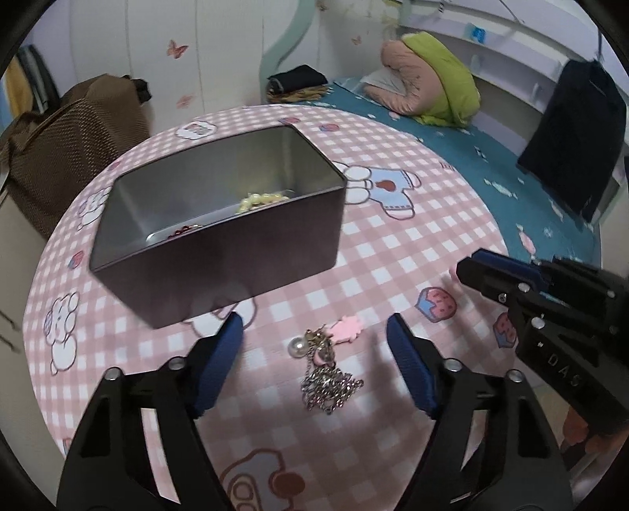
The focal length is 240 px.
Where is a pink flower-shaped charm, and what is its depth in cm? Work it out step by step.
Pixel: (346, 327)
Endpoints: (339, 319), (351, 342)
Size in pixels = sqrt((351 - 339)^2 + (342 - 319)^2) = 26 px
True size: about 1.5 cm
Distance = focal length * true size / size in pixels = 240 * 1.5 / 26 = 13.8 cm
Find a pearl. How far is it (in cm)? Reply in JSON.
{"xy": [296, 347], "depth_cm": 12.9}
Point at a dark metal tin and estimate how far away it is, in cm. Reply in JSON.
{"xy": [220, 244], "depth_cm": 10.6}
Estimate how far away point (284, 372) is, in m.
0.122
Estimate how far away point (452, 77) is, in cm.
90.2
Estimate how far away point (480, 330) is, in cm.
13.4
